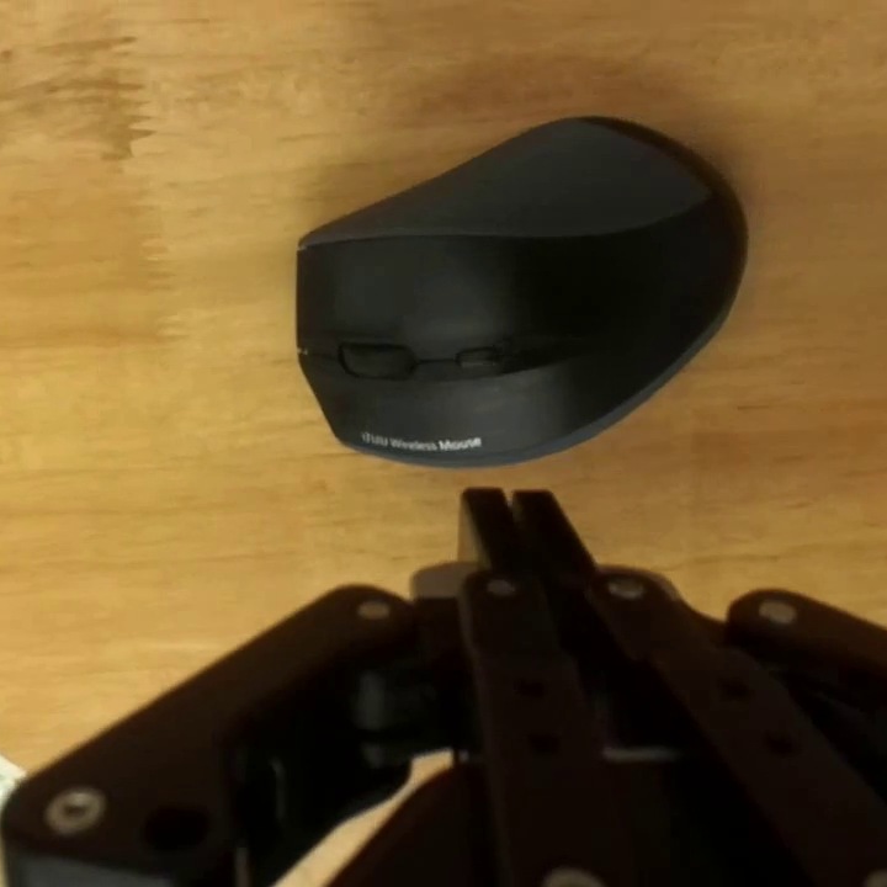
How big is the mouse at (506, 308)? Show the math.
Actual size ≈ 10.1 cm
Endpoints: (315, 397), (737, 201)
Size in the image = sqrt((737 - 315)^2 + (397 - 201)^2) = 465 px
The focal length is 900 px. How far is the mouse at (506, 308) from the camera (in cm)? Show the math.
Distance from the camera = focal length * actual size / size in the image = 900 * 10.1 / 465 = 19.5 cm
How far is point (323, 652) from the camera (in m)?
0.110
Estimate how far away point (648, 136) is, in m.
0.196
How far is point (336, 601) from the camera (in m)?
0.121
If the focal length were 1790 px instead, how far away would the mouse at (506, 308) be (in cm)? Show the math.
Distance from the camera = focal length * actual size / size in the image = 1790 * 10.1 / 465 = 38.9 cm
